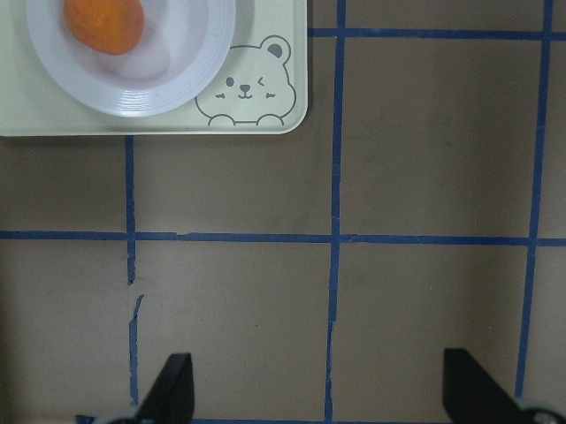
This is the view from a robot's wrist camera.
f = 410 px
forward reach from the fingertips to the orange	276 millimeters.
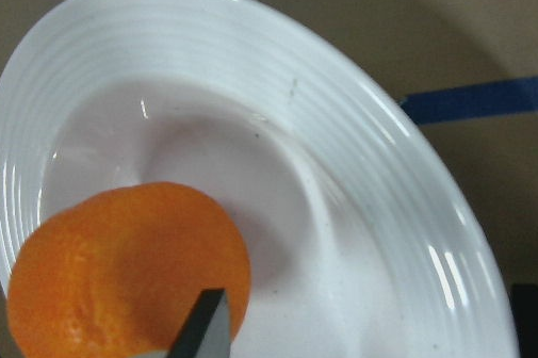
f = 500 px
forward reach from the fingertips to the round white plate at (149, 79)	15 millimeters.
